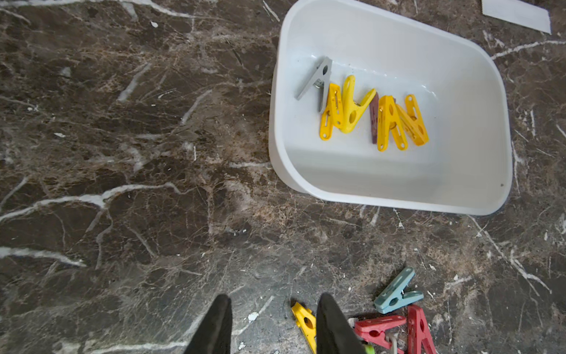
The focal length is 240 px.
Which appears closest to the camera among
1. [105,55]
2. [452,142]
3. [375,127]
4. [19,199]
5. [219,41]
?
[19,199]

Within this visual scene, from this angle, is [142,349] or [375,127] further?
[375,127]

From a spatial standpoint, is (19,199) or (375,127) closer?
(19,199)

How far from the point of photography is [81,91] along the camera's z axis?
0.633 ft

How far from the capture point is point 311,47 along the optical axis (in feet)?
0.83

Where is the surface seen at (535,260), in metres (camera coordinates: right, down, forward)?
(0.333, 0.103, 0.341)

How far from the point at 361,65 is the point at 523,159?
28.0 centimetres

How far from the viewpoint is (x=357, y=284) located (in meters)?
0.25

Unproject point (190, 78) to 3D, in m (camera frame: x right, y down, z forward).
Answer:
(-0.087, -0.086, 0.222)

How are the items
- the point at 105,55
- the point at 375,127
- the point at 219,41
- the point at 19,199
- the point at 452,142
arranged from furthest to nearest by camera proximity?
1. the point at 452,142
2. the point at 375,127
3. the point at 219,41
4. the point at 105,55
5. the point at 19,199

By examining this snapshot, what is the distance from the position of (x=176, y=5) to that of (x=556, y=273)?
560mm

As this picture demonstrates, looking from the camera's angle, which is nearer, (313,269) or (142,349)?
(142,349)

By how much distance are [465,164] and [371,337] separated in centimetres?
20.4

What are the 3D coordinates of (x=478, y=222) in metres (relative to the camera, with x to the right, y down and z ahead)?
(0.243, 0.053, 0.317)

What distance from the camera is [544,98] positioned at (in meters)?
0.39

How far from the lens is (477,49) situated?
253mm

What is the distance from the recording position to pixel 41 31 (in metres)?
0.19

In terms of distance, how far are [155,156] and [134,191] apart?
3.2cm

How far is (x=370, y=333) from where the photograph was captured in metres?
0.25

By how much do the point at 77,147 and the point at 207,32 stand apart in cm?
14.9

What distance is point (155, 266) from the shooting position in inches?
7.77

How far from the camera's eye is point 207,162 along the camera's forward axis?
21.9 cm

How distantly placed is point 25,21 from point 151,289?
0.23 meters
